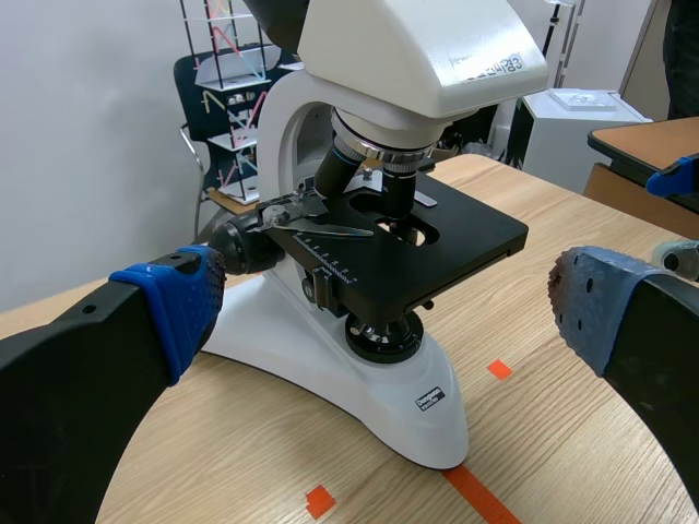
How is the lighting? The scene is brightly and fairly evenly lit.
Point (x=282, y=253) is how far from the camera? (in inches) Tell me briefly. That's 14.9 inches.
Please determine whether point (x=239, y=415) is closer to the camera than the point at (x=319, y=227). Answer yes or no. No.
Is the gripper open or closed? The gripper is open, with its two fingers spread wide apart.
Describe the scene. A white microscope with black parts stands on a light wooden table marked with pieces of orange-red tape. Dark gripper fingers with blue pads reach in from both sides. Behind it are a pale wall, a dark chair and a rack-like structure with colored rods.
Checking: how far is the black stage at (x=459, y=235) from the point at (x=319, y=227)? (in inches) Tell me briefly. Around 3.6 inches.
